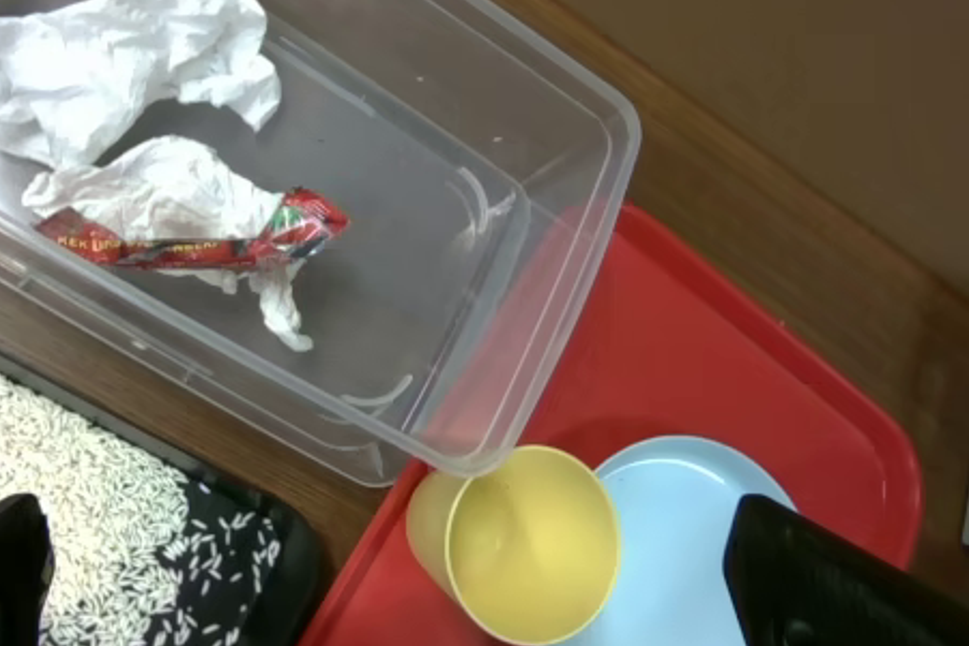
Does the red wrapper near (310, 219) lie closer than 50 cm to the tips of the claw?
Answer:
Yes.
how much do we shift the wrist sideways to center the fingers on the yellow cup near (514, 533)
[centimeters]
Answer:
Right 5.7 cm.
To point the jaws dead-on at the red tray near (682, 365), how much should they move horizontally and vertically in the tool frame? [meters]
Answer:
Right 0.173 m and down 0.154 m.
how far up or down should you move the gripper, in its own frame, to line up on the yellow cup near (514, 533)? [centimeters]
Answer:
Down 17.5 cm.
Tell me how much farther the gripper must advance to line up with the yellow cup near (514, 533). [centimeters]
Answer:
17.0 cm.
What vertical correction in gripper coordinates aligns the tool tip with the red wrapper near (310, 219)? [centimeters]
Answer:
Down 3.6 cm.
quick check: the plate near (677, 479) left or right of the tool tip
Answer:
Right.
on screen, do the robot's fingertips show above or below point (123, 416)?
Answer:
Below.
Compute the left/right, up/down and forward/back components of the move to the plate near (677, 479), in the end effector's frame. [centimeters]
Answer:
Right 16.2 cm, down 20.1 cm and forward 23.6 cm.
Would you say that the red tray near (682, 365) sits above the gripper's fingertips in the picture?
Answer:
Yes.
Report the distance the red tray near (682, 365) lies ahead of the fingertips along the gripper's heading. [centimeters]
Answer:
28.2 cm.
